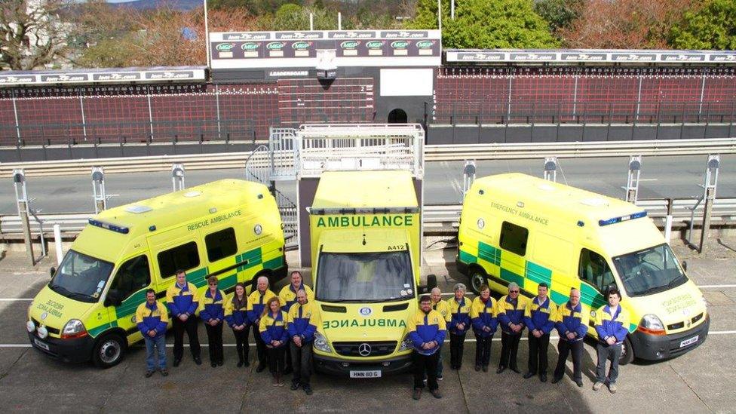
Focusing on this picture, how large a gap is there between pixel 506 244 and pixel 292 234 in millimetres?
5855

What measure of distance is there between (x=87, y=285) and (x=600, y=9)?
4080 centimetres

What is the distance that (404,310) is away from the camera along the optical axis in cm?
966

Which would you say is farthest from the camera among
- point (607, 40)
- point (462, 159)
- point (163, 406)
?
point (607, 40)

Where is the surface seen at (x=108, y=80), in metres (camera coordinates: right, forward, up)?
(-10.74, 27.41, 5.24)

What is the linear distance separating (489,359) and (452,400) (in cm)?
133

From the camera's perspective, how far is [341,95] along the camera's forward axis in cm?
2889

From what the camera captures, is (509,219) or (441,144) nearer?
(509,219)

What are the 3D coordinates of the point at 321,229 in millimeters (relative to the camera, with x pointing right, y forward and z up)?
(-755, 10797, -368)

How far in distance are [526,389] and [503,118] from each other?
20.6 metres

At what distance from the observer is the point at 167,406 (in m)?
9.34

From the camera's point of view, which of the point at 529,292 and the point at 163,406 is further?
the point at 529,292

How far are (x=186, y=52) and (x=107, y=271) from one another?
36267 mm

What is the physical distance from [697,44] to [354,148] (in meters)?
28.3

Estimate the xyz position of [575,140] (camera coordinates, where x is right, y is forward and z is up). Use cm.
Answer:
(875, 2803, 281)

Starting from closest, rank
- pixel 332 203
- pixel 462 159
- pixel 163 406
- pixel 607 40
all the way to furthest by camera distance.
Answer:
pixel 163 406
pixel 332 203
pixel 462 159
pixel 607 40

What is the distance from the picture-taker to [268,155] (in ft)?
55.0

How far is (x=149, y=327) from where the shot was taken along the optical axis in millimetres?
9719

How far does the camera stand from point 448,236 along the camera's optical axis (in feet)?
52.7

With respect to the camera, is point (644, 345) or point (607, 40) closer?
point (644, 345)

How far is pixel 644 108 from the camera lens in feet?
96.8

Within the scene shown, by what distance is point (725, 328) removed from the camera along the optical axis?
11477 millimetres

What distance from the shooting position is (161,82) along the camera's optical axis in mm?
27859
